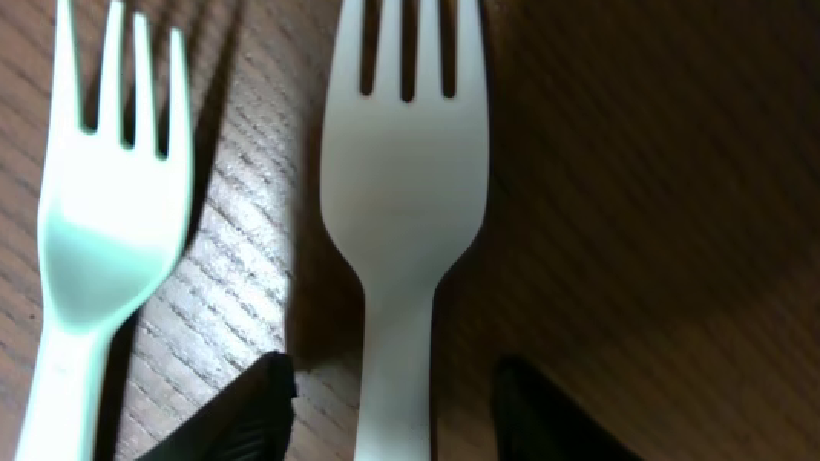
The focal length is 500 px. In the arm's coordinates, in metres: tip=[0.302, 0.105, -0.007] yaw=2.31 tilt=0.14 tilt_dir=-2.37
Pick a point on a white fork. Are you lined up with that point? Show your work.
White fork: pixel (405, 149)
Going straight down, the gripper lands at: (382, 380)
Error right in the picture: about 0.004 m
Error up in the picture: about 0.045 m
Picture right, in the arm's axes = (cos(yaw), sin(yaw)) = (cos(2.31), sin(2.31)) = (-0.674, 0.739)
Picture up, in the arm's axes = (-sin(yaw), cos(yaw)) = (-0.739, -0.674)
Move = error right * picture right + error up * picture up = 0.004 * (-0.674, 0.739) + 0.045 * (-0.739, -0.674) = (-0.036, -0.027) m
Goal = tip + move = (0.302, 0.105) + (-0.036, -0.027) = (0.266, 0.078) m
Distance to move = sqrt((-0.036)^2 + (-0.027)^2) = 0.045 m
Lined up (within 0.02 m)? 0.045 >= 0.02, so no
